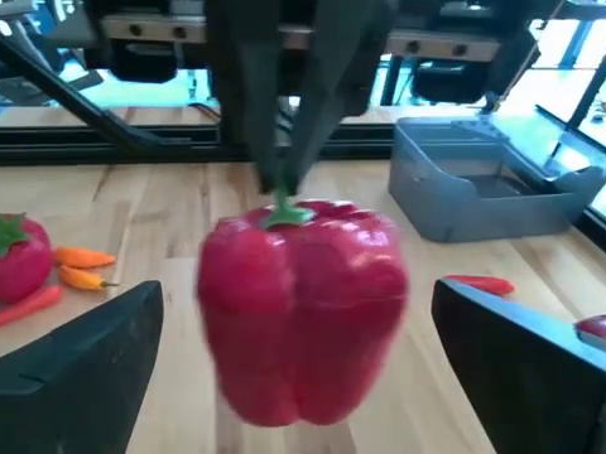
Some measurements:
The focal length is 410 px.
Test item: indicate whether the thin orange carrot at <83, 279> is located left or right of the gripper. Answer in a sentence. I'd say left.
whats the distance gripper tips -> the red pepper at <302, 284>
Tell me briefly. 5 mm in a straight line.
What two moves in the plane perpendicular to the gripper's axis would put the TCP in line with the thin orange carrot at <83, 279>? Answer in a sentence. Move 165 mm to the left and 106 mm down.
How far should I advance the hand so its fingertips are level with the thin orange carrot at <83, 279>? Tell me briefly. Approximately 213 mm.
